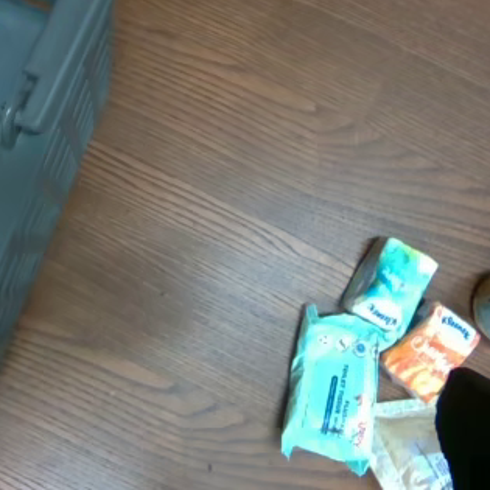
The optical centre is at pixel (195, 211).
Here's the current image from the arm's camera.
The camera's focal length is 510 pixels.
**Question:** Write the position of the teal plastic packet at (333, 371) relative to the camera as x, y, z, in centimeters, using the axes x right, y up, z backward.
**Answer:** [11.7, -13.5, -42.8]

